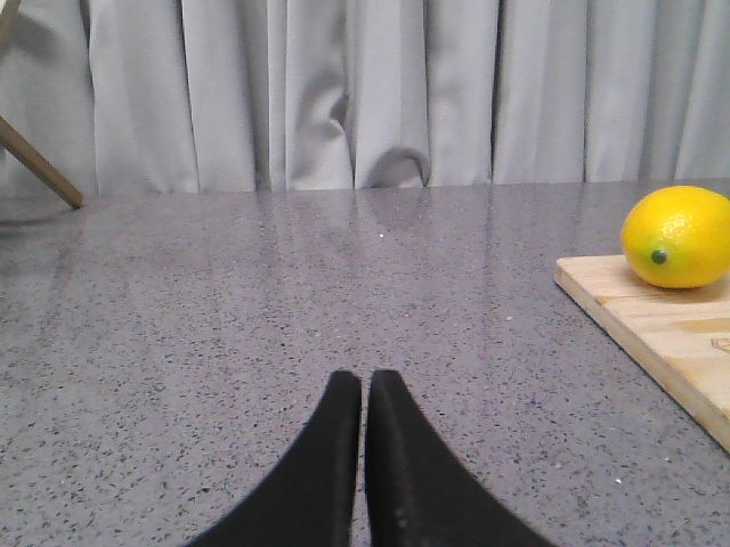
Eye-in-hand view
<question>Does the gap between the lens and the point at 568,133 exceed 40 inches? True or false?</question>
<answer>False.</answer>
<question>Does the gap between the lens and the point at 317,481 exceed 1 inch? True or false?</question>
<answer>True.</answer>
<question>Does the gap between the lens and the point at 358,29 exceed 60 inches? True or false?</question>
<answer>False.</answer>
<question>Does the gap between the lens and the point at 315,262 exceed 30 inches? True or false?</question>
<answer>False.</answer>
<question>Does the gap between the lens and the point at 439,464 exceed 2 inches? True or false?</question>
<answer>True.</answer>
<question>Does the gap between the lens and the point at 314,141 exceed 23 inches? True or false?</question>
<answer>True.</answer>
